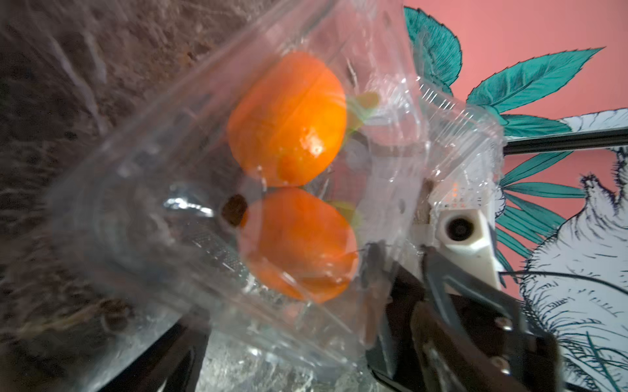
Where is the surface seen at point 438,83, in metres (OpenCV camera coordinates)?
(0.310, -0.239, 0.523)

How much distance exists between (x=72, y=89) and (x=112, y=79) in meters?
0.014

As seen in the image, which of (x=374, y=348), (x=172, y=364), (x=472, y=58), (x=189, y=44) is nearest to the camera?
(x=172, y=364)

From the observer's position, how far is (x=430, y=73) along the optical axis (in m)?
0.497

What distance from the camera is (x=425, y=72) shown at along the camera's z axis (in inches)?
18.64

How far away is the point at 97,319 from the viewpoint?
0.283 feet

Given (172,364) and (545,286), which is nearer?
(172,364)

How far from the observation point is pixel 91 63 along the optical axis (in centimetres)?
8.5

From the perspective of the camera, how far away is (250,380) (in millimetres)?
139

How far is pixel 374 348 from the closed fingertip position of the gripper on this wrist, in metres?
0.070

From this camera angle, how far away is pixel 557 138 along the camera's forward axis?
0.606 meters

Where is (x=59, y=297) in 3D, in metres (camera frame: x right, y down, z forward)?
(-0.089, 0.036, 0.079)

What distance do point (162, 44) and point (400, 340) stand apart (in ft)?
0.659

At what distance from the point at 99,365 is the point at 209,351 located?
4.6cm

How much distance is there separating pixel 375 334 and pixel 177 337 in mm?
106

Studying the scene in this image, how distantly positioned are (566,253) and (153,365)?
0.855 m

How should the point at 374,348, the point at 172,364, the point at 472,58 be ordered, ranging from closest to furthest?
the point at 172,364 → the point at 374,348 → the point at 472,58

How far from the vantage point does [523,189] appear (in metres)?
0.639

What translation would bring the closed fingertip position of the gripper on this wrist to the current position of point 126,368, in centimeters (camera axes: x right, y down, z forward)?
(-5.1, -0.3, -3.3)

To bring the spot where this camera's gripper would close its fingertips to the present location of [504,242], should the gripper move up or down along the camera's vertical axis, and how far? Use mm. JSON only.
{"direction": "down", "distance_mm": 92}

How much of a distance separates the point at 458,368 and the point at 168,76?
0.520 feet

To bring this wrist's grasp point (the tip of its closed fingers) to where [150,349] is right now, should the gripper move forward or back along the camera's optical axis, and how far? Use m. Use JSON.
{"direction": "back", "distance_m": 0.026}

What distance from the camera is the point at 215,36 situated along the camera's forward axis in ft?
0.405

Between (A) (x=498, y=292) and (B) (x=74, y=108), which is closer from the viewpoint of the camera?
(B) (x=74, y=108)

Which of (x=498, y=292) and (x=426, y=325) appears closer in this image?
(x=426, y=325)

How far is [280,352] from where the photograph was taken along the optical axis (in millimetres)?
156

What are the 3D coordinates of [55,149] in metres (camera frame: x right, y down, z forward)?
(-0.090, -0.014, 0.078)
